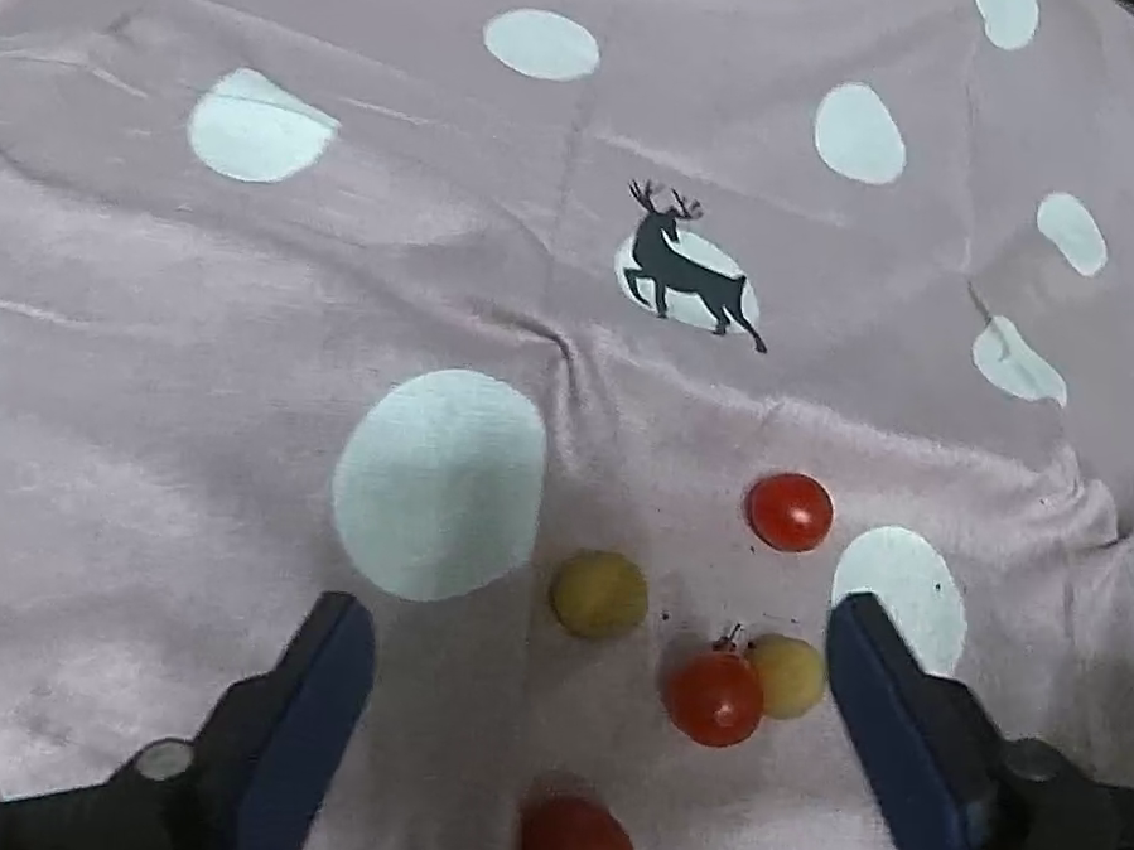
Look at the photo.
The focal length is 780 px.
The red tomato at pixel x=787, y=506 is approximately 1.2 inches in width.
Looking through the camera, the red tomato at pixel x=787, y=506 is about 10.3 inches away.
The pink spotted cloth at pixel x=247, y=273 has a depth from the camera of 9.5 inches.
